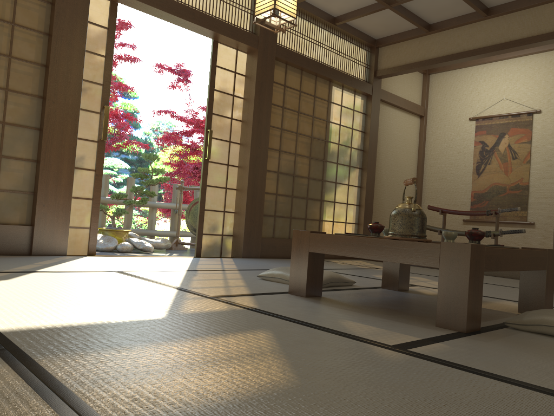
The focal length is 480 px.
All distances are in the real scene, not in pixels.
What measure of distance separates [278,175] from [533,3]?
3.25 m

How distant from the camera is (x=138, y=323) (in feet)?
5.34

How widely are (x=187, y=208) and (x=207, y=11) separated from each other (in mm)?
3151

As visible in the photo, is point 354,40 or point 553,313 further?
point 354,40

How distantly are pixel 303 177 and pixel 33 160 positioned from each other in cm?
301

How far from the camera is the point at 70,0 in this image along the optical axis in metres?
3.79

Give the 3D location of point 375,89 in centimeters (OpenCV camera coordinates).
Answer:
(134, -161, 654)

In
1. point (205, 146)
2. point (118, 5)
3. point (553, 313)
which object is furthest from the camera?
point (118, 5)

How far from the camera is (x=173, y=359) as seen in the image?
124cm

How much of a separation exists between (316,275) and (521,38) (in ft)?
13.8

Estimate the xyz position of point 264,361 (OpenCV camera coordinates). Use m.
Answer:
(-0.03, 0.41, 1.29)

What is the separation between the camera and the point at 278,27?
3488 millimetres

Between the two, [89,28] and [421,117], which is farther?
[421,117]

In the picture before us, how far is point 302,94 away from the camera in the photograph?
5718mm

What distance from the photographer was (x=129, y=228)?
712 cm

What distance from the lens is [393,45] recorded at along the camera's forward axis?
21.0 feet

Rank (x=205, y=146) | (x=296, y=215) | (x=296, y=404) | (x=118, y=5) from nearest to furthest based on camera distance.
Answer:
(x=296, y=404)
(x=205, y=146)
(x=296, y=215)
(x=118, y=5)

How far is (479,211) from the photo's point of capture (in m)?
5.92

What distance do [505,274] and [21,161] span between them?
4696 millimetres

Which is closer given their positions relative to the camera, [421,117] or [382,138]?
[382,138]

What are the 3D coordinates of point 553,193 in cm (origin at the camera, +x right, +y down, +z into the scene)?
(350, -19, 608)

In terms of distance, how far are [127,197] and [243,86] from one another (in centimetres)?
287

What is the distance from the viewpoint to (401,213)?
221cm
